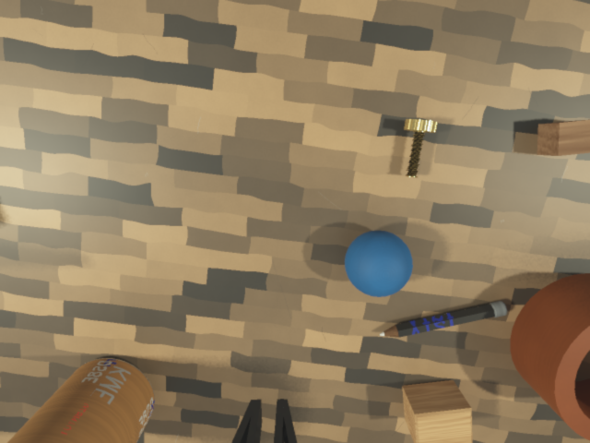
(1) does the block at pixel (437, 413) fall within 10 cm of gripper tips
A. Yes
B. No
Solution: B.
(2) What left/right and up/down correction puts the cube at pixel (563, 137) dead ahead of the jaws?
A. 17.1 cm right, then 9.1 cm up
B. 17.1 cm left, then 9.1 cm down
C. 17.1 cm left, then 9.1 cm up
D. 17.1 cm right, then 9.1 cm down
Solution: A.
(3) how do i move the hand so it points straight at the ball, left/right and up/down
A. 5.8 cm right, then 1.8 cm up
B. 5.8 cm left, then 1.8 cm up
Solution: A.
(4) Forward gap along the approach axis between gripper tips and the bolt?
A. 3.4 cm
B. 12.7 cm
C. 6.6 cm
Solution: B.
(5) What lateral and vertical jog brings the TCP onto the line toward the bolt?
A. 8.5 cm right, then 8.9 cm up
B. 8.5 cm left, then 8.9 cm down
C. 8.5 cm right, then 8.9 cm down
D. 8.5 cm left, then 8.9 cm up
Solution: A.
